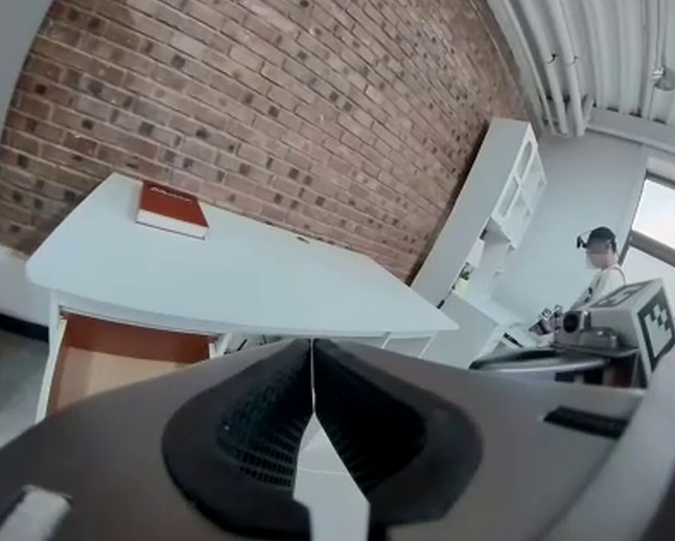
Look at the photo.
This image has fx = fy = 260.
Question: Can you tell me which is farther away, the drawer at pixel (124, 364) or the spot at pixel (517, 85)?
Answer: the spot at pixel (517, 85)

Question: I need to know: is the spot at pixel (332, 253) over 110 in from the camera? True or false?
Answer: false

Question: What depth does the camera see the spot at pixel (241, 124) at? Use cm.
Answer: about 77 cm

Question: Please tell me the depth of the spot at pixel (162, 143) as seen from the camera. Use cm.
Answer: about 66 cm

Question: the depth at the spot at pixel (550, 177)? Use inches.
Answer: about 86 in

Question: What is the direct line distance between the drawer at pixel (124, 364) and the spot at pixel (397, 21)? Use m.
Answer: about 1.59 m

